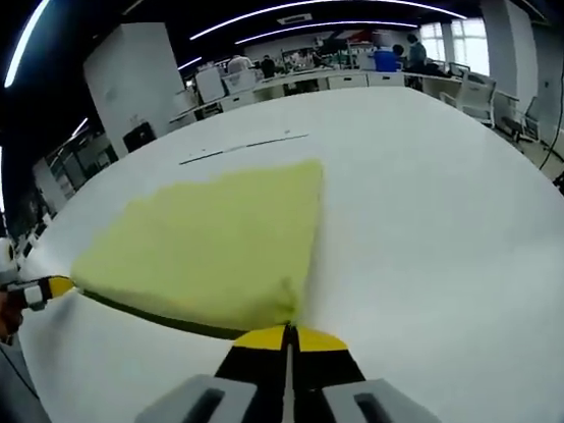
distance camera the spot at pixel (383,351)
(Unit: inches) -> It's 3.6 inches away.
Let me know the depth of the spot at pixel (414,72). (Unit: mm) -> Looks like 1647 millimetres.
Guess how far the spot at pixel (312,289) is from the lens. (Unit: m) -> Looks like 0.135 metres.
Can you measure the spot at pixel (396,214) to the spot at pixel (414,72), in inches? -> Just about 99.0 inches.
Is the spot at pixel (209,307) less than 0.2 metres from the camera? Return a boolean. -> true
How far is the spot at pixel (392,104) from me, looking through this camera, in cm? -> Close to 48.4 centimetres.
